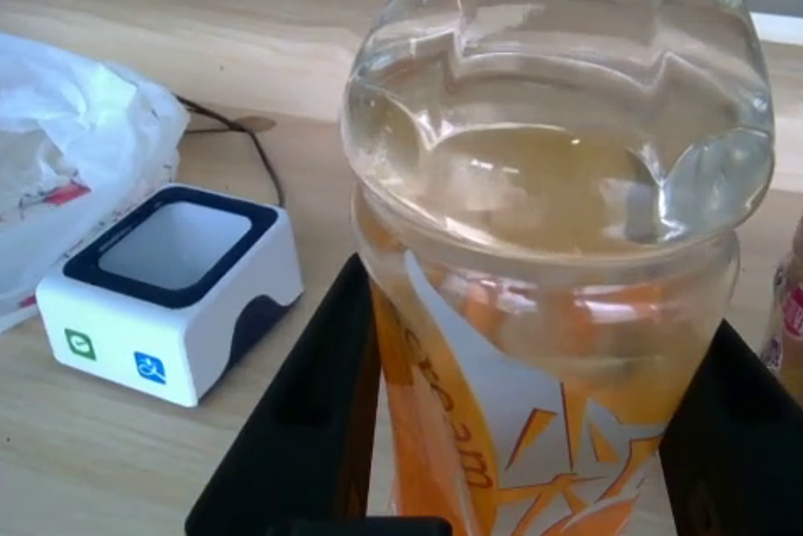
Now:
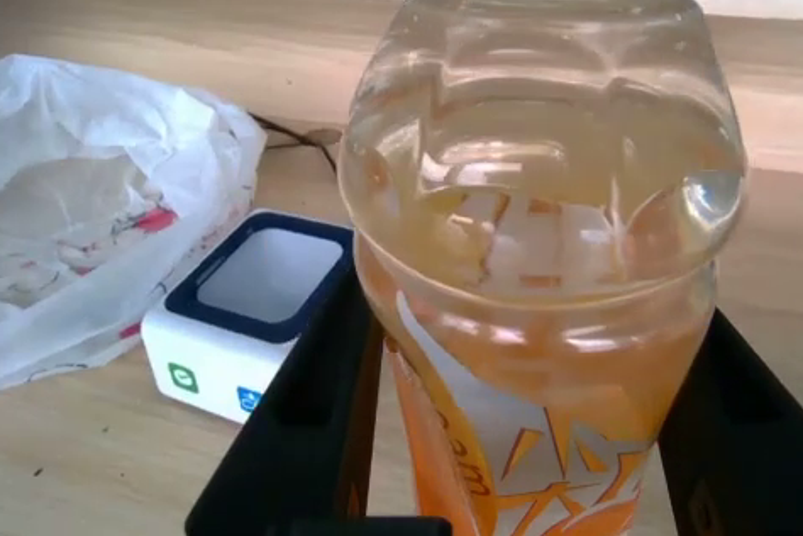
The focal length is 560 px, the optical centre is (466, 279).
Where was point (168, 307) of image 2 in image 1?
[67, 274]
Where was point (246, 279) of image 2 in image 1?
[151, 249]
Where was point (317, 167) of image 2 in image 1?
[243, 151]
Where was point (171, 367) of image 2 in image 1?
[68, 333]
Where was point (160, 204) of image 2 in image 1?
[74, 180]
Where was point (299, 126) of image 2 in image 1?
[228, 112]
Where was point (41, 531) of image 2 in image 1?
out of view
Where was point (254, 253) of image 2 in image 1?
[162, 225]
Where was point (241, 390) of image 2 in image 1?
[138, 356]
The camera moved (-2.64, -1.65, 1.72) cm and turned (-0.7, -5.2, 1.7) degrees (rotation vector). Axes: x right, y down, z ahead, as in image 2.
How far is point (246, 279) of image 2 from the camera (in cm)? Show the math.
Match in image 1: (151, 249)
Lens distortion: small
Without the rotation = (151, 249) rotated by (0.7, 5.2, -1.7) degrees = (214, 252)
Parallax in x = 214 − 246 = -32 px
Pixels from centre = 214 − 466 = -252 px
Depth = (focal length × move right − pixels from centre × move ahead) ÷ parallax = (560 × (-2.64) − (-252) × 1.72) ÷ (-32) = (-1478.4 − (-433.44)) ÷ (-32) = -1044.96 ÷ (-32) = 32.7 cm
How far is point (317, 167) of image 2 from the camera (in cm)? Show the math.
Match in image 1: (243, 151)
Lens distortion: small
Without the rotation = (243, 151) rotated by (0.7, 5.2, -1.7) degrees = (296, 154)
Parallax in x = 296 − 317 = -21 px
Pixels from centre = 296 − 466 = -170 px
Depth = (focal length × move right − pixels from centre × move ahead) ÷ parallax = (560 × (-2.64) − (-170) × 1.72) ÷ (-21) = (-1478.4 − (-292.4)) ÷ (-21) = -1186 ÷ (-21) = 56.5 cm
